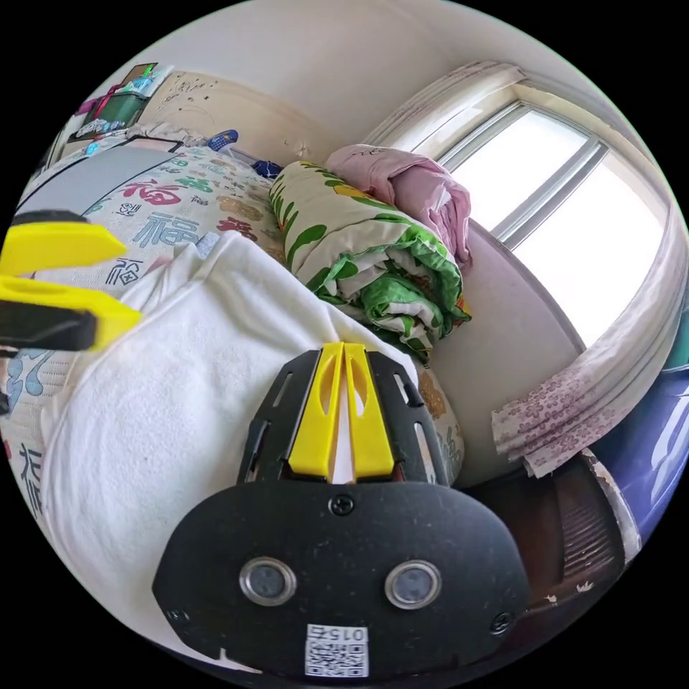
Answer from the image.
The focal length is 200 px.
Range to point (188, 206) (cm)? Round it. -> About 35 centimetres.
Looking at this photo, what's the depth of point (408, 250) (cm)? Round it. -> About 41 centimetres.
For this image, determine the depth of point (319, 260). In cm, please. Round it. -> About 34 centimetres.
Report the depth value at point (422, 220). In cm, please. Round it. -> About 45 centimetres.
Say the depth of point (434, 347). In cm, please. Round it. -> About 85 centimetres.
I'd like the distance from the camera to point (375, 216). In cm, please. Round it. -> About 33 centimetres.
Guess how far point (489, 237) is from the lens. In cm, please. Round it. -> About 71 centimetres.
